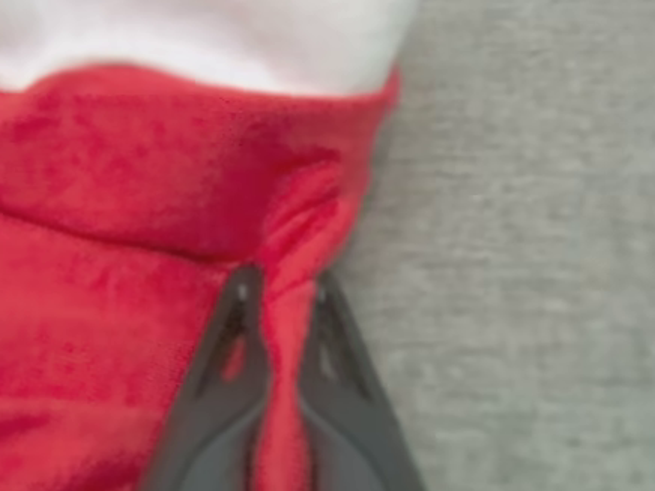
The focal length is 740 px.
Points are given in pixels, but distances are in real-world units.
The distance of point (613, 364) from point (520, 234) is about 2.1 centimetres.
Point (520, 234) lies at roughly 10.1 centimetres from the camera.
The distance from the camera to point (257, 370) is 8.1 centimetres.
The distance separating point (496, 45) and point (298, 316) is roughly 6.1 centimetres.
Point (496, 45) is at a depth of 12.1 centimetres.
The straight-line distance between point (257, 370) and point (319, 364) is 0.7 centimetres.
